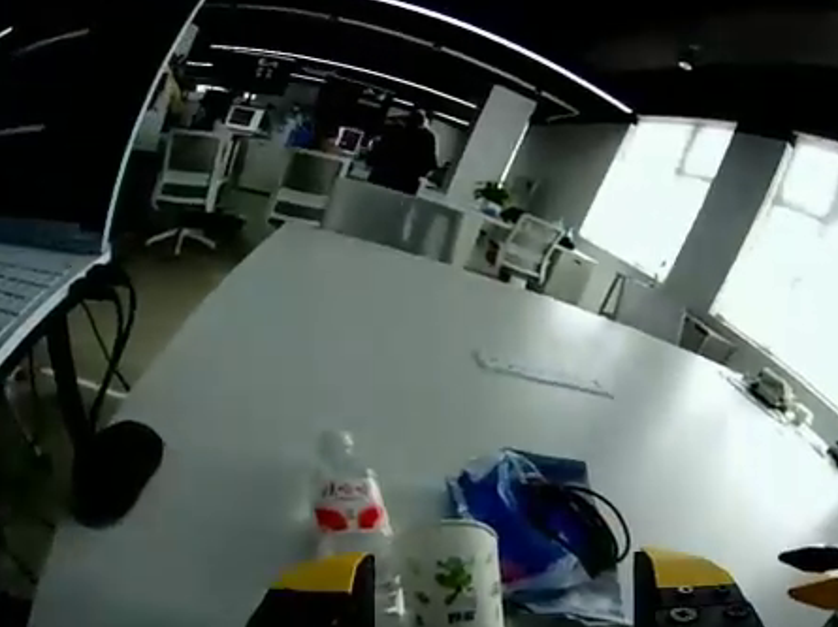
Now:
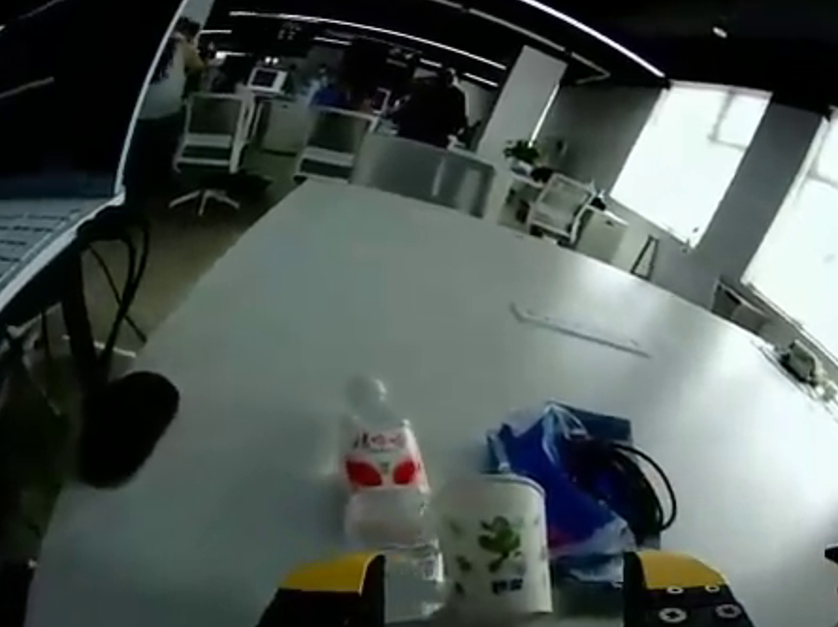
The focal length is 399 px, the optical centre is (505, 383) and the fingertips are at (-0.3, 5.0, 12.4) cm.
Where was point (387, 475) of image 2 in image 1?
[353, 520]
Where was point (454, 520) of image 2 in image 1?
[414, 560]
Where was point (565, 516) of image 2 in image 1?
[519, 554]
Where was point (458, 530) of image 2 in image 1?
[417, 568]
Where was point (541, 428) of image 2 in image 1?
[496, 474]
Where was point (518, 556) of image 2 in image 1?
[470, 591]
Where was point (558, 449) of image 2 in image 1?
[513, 492]
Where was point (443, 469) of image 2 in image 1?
[405, 514]
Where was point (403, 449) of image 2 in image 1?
[368, 496]
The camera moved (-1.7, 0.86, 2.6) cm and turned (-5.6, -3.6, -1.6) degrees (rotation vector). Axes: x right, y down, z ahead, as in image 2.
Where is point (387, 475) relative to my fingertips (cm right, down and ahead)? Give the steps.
Match in image 1: (353, 520)
Lens distortion: too large to triangulate
Depth by eye ≈ 21.4 cm
Right of the camera ≈ -6.6 cm
Down from the camera ≈ 5.2 cm
From the fingertips = (right, down, depth) - fingertips = (-6.6, 5.2, 21.4) - (-0.3, 5.0, 12.4) = (-6.3, 0.2, 9.0) cm
Is that point where the fingertips would close? no
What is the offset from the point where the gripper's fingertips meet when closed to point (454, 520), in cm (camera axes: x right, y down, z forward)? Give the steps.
Match in image 1: (414, 560)
Lens distortion: too large to triangulate
Depth by eye ≈ 21.4 cm
Right of the camera ≈ -2.8 cm
Down from the camera ≈ 7.7 cm
From the fingertips = (right, down, depth) - fingertips = (-2.8, 7.7, 21.4) - (-0.3, 5.0, 12.4) = (-2.5, 2.7, 9.0) cm
Is that point where the fingertips would close? no
